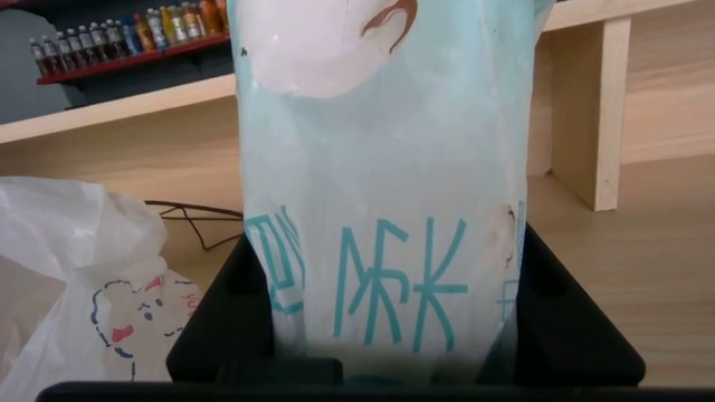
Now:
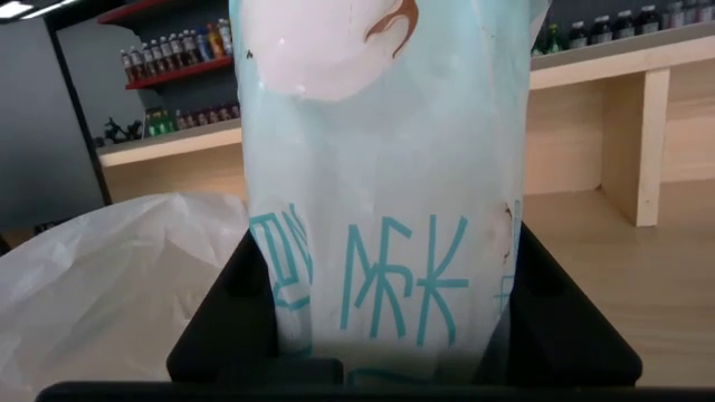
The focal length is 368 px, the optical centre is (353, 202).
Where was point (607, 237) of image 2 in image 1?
[563, 225]
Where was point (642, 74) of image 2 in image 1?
[600, 25]
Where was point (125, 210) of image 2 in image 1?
out of view
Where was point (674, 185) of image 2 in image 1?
[628, 167]
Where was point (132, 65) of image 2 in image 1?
[44, 56]
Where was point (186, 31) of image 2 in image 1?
[109, 21]
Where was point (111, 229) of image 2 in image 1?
out of view
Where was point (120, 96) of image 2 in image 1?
[30, 92]
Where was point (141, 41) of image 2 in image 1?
[56, 30]
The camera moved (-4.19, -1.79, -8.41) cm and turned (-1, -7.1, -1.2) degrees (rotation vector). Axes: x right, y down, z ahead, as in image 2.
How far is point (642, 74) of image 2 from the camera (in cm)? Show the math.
Same point in image 1: (600, 25)
Lens distortion: small
With the camera's turn undone = (600, 25) rotated by (1, 7.1, 1.2) degrees = (680, 5)
Shift in y = 5 - 74 = -69 px
Pixels from centre = 5 - 202 = -197 px
Depth = (focal length × move down - pixels from centre × move ahead) / shift = (368 × (-1.79) - (-197) × (-8.41)) / (-69) = (-658.72 - 1656.77) / (-69) = -2315.49 / (-69) = 33.6 cm
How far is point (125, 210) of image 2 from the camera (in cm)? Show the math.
Same point in image 1: out of view, so can't triangulate
Estimated depth ≈ 33.4 cm
